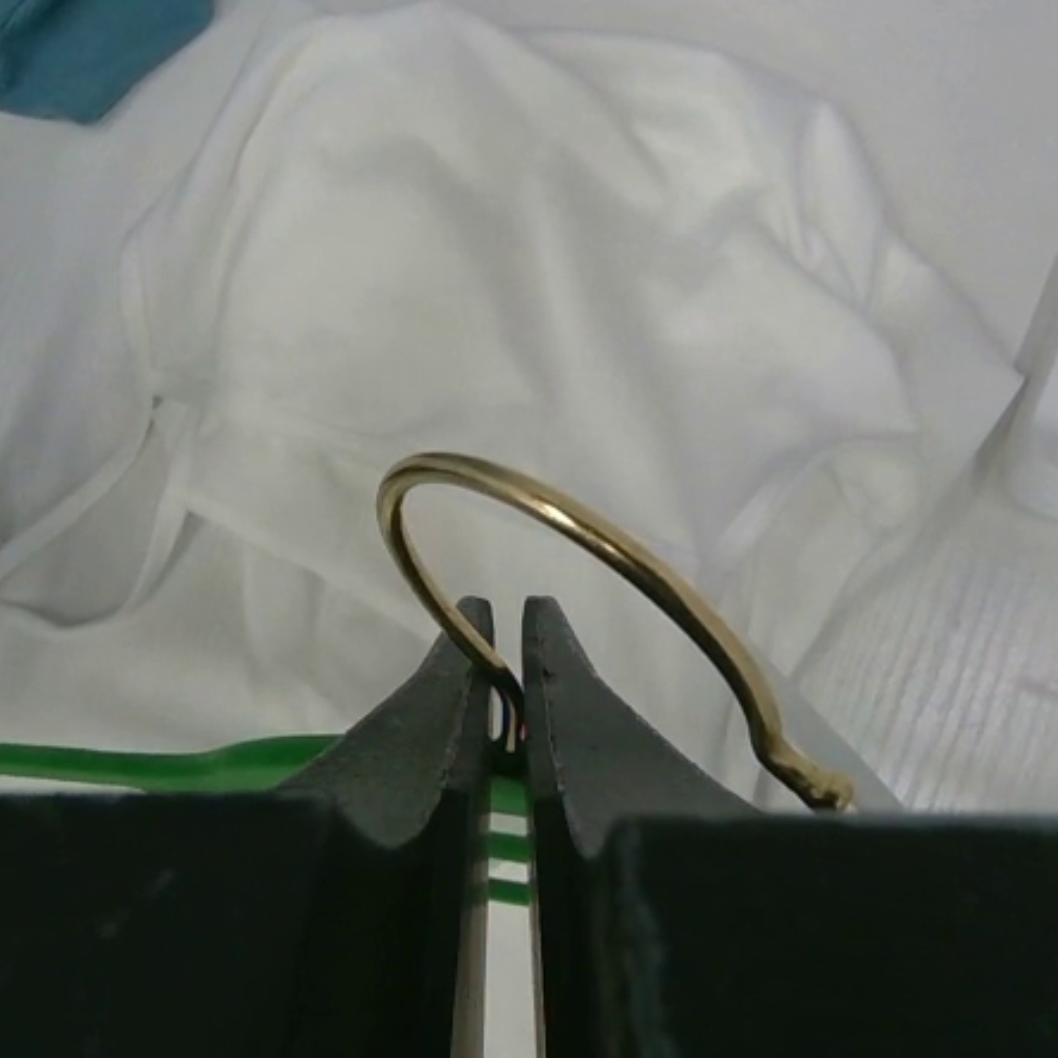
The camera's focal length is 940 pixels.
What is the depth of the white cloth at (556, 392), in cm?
30.9
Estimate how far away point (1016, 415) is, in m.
0.26
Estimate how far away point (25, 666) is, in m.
0.32
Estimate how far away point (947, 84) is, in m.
0.28
